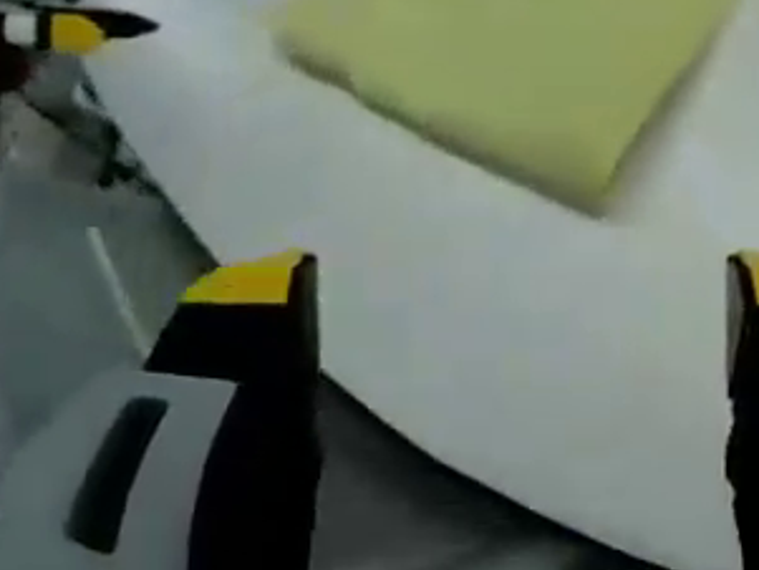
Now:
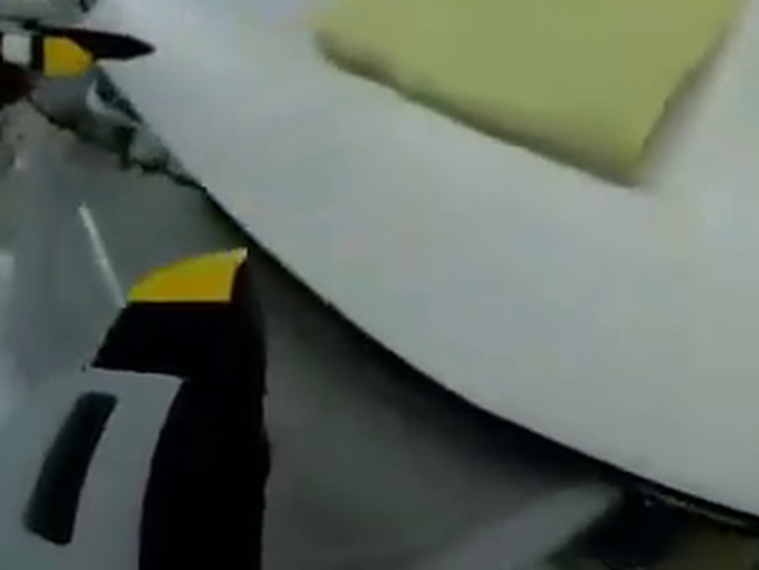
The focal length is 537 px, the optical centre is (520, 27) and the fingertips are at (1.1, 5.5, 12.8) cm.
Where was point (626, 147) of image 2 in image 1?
[595, 173]
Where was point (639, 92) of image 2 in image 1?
[614, 104]
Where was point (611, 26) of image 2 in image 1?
[586, 28]
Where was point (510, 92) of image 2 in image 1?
[474, 102]
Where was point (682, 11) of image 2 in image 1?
[665, 10]
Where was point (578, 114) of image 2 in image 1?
[546, 131]
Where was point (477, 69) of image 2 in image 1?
[440, 77]
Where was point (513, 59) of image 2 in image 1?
[478, 65]
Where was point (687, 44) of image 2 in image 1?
[672, 46]
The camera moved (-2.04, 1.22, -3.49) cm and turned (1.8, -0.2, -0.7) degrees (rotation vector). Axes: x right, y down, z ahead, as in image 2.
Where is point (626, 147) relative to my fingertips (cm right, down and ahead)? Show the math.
Match in image 1: (595, 173)
Lens distortion: small
Without the rotation = (595, 173) rotated by (-1.8, 0.2, 0.7) degrees = (596, 192)
Parallax in y = 192 - 147 = 45 px
Pixels from centre = 192 - 27 = 165 px
Depth = (focal length * move down - pixels from centre * move ahead) / parallax = (537 * 1.22 - 165 * (-3.49)) / 45 = (655.14 - (-575.85)) / 45 = 1230.99 / 45 = 27.4 cm
Right of the camera: about 5.6 cm
Down from the camera: about 6.3 cm
Offset = (right, down, depth) - fingertips = (5.6, 6.3, 27.4) - (1.1, 5.5, 12.8) = (4.5, 0.8, 14.6) cm
Between the fingers? no
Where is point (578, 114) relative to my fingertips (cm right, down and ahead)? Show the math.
Match in image 1: (546, 131)
Lens distortion: small
Without the rotation = (546, 131) rotated by (-1.8, 0.2, 0.7) degrees = (547, 149)
Parallax in y = 149 - 114 = 35 px
Pixels from centre = 149 - 27 = 122 px
Depth = (focal length * move down - pixels from centre * move ahead) / parallax = (537 * 1.22 - 122 * (-3.49)) / 35 = (655.14 - (-425.78)) / 35 = 1080.92 / 35 = 30.9 cm
Right of the camera = (x - centre x) * depth / focal length = (578 - 520) * 30.9 / 537 = 3.3 cm
Down from the camera = (y - centre y) * depth / focal length = (114 - 27) * 30.9 / 537 = 5.0 cm
Offset = (right, down, depth) - fingertips = (3.3, 5.0, 30.9) - (1.1, 5.5, 12.8) = (2.2, -0.5, 18.1) cm
Between the fingers? no
